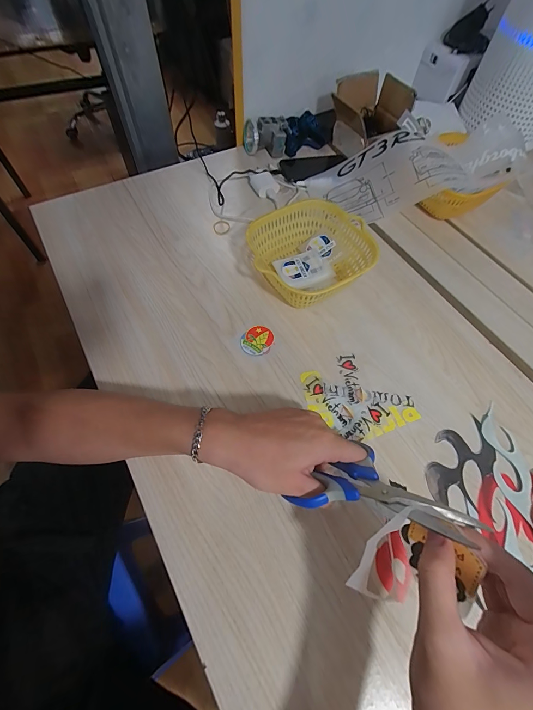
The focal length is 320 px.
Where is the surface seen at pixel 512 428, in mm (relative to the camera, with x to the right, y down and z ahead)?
(319, 96, 410)

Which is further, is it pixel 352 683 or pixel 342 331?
pixel 342 331

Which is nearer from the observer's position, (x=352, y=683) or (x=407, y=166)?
(x=352, y=683)

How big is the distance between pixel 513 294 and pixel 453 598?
0.503 m

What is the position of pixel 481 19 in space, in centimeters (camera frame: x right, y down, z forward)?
(52.4, -81.8, 79.6)

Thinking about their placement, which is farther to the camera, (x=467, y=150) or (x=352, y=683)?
(x=467, y=150)

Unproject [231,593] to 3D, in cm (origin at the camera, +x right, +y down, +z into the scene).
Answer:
(-3.5, 24.0, 31.9)

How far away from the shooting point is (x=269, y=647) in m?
0.299

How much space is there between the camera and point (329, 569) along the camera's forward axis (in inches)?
12.87

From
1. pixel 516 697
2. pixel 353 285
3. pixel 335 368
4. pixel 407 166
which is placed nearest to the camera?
pixel 516 697

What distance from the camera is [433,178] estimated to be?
556 millimetres

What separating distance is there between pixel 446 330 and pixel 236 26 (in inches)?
25.40

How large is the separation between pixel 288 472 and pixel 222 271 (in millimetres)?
342

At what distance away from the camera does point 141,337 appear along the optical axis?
456 mm

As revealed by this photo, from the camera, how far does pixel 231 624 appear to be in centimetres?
30.7

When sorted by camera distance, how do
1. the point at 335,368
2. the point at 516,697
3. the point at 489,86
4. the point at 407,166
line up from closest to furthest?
the point at 516,697 → the point at 335,368 → the point at 407,166 → the point at 489,86

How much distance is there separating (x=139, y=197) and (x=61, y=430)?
1.468 feet

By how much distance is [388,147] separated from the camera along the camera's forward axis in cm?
58.0

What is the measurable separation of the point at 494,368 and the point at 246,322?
1.189ft

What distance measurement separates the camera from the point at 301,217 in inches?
20.53

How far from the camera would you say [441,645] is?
0.188 meters

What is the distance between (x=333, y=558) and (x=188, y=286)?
410 millimetres

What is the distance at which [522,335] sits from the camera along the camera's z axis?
48.1 centimetres
